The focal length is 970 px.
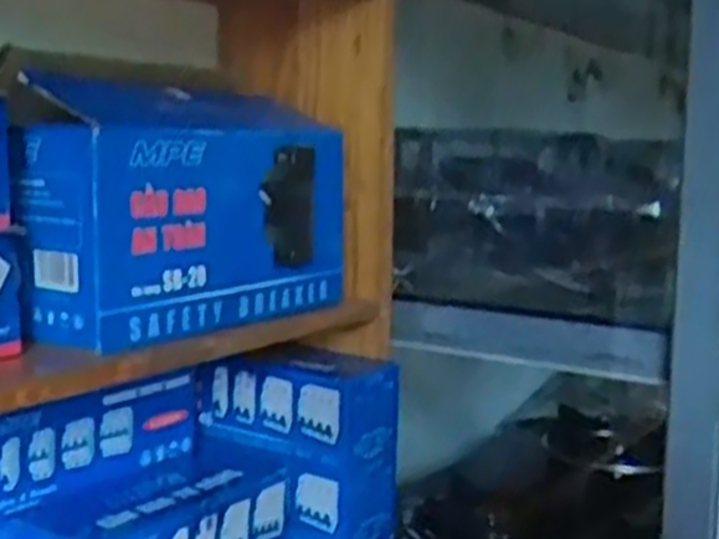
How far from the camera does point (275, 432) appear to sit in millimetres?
872

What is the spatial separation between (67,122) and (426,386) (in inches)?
41.18

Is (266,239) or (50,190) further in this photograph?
(266,239)

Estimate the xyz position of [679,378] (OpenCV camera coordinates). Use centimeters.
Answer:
(27.9, 9.5, 85.2)

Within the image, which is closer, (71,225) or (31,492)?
(71,225)

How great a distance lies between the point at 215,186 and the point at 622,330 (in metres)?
0.352

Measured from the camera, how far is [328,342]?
3.167 feet

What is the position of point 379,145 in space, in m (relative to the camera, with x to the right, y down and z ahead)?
(0.019, -0.118, 0.922)

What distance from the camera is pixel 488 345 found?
2.950 feet

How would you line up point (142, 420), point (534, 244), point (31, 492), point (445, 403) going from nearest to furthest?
1. point (31, 492)
2. point (142, 420)
3. point (534, 244)
4. point (445, 403)

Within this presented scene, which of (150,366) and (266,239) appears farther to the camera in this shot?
(266,239)

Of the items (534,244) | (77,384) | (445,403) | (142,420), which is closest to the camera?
(77,384)

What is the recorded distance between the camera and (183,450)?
0.863 metres

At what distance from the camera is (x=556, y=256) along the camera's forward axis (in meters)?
0.956

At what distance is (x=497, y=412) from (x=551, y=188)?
0.737 meters

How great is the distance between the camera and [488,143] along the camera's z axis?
1049 mm

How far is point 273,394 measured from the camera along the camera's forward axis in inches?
34.33

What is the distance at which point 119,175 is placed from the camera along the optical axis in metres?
0.659

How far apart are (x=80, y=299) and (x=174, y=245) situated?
0.085 m

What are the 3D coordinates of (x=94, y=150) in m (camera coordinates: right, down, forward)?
(-0.178, -0.080, 0.645)

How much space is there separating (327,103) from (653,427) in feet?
2.851

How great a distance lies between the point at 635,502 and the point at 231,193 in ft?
2.562

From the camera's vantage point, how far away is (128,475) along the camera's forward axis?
2.630 ft
